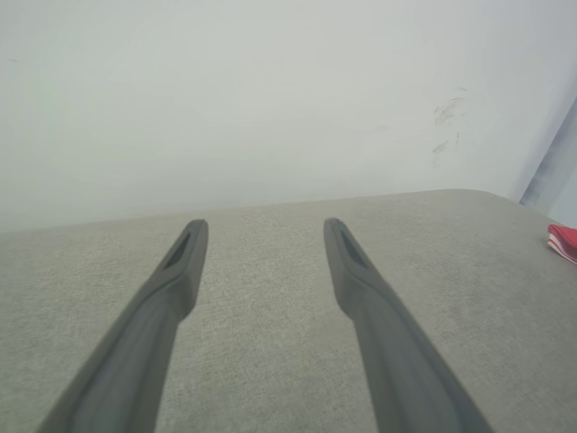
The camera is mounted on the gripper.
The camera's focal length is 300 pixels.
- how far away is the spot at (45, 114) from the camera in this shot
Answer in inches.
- 16.2 in
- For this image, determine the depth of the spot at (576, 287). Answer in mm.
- 331 mm
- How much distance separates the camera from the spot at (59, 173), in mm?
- 458 mm
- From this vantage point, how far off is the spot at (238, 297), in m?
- 0.252 m
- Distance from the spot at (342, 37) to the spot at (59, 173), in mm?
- 540 mm
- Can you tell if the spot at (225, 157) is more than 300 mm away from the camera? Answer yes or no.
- yes
